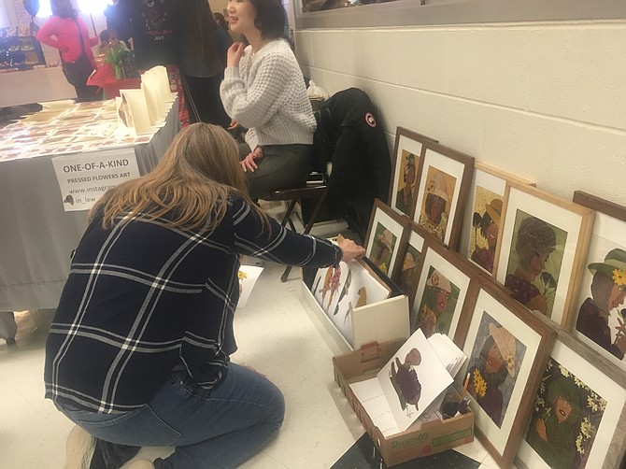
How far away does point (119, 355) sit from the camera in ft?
4.12

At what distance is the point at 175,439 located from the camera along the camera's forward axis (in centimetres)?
141

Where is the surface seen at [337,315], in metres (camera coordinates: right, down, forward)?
(0.09, 0.31, 1.99)

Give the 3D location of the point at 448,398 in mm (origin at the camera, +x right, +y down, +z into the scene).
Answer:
(400, 486, 1542)

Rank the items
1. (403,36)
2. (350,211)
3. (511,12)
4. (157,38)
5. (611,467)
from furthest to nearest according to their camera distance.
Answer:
(157,38) → (350,211) → (403,36) → (511,12) → (611,467)

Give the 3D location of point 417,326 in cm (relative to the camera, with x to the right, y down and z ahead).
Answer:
(37, 33, 185)

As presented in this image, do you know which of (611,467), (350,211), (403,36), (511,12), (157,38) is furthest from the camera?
(157,38)

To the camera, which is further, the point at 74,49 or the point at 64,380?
the point at 74,49

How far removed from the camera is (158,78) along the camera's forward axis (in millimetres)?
2520

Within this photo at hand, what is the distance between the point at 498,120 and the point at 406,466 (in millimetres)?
1010

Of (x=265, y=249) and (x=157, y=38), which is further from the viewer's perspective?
(x=157, y=38)

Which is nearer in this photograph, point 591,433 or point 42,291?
point 591,433

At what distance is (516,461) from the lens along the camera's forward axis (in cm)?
140

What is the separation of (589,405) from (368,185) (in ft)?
4.59

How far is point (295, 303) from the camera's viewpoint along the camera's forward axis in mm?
2309

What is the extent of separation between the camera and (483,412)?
146cm

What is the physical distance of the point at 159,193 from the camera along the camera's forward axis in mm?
1319

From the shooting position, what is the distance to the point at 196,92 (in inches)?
144

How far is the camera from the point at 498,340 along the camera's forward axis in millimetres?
1429

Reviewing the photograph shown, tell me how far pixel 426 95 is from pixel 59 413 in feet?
5.63

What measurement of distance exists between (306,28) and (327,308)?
2034 mm

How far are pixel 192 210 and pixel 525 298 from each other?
94cm

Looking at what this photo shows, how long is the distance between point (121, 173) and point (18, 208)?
1.37ft
